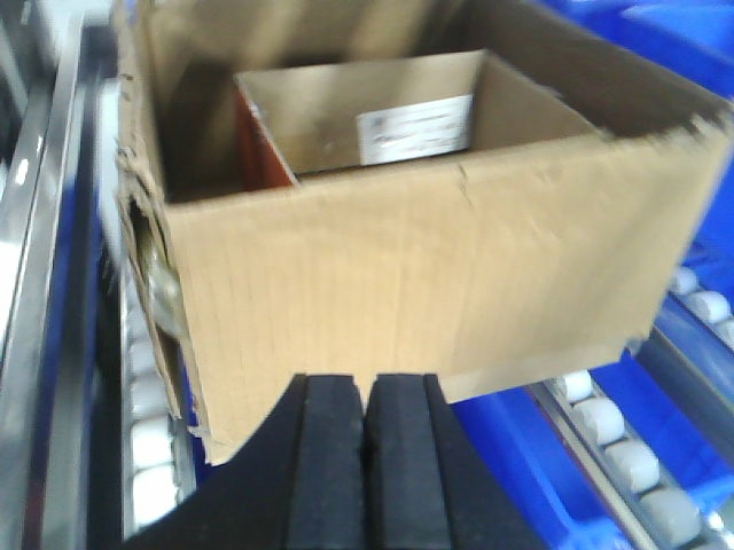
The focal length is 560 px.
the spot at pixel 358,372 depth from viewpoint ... 30.4 cm.
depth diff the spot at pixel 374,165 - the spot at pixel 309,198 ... 26.6 cm.
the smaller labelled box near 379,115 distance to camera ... 46.8 cm.
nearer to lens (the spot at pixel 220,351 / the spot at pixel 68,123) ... The spot at pixel 220,351.
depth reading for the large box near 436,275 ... 29.7 cm.
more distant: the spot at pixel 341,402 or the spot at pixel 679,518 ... The spot at pixel 679,518.
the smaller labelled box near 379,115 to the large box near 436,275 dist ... 21.2 cm.
